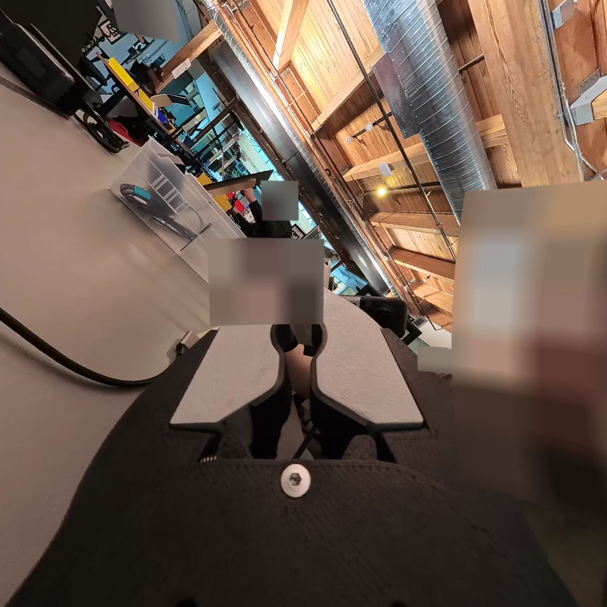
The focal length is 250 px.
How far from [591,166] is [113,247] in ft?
10.808

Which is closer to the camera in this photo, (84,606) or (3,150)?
(84,606)

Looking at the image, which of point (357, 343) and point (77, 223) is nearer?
point (357, 343)

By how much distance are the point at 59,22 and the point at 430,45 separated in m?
2.325

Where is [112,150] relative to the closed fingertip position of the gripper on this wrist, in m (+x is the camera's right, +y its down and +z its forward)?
(-0.410, -0.319, 0.402)

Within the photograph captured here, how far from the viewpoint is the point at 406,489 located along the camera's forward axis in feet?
0.159

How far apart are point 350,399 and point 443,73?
9.357 ft

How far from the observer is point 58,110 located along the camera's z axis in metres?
0.462

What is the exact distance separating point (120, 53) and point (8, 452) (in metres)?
6.136

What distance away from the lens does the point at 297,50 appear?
4.594m

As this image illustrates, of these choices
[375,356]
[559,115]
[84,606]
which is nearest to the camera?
[84,606]

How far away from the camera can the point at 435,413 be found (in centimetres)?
6.6

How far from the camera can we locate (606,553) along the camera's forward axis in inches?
8.46

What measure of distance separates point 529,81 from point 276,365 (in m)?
2.813

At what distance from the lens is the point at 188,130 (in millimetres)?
2867

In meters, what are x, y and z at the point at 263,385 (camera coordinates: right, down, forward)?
(-0.011, 0.024, 0.073)

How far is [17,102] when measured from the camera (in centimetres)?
34.1

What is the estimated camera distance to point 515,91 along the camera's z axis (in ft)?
6.062

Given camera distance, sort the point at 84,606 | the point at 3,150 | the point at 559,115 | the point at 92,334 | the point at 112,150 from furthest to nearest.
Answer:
1. the point at 559,115
2. the point at 112,150
3. the point at 3,150
4. the point at 92,334
5. the point at 84,606

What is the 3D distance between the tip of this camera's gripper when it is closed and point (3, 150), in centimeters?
32.6

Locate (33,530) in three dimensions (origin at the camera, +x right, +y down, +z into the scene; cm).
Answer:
(-9.9, 8.4, 9.4)

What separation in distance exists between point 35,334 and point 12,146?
260 mm

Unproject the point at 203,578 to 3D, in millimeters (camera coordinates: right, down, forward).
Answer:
(-15, 42, 39)

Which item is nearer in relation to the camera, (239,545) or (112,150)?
(239,545)

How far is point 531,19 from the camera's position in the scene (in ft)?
5.374

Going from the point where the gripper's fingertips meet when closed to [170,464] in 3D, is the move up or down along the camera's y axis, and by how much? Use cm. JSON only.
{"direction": "down", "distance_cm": 4.5}

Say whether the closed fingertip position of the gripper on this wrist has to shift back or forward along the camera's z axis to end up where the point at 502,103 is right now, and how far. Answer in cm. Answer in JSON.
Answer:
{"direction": "forward", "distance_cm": 182.1}
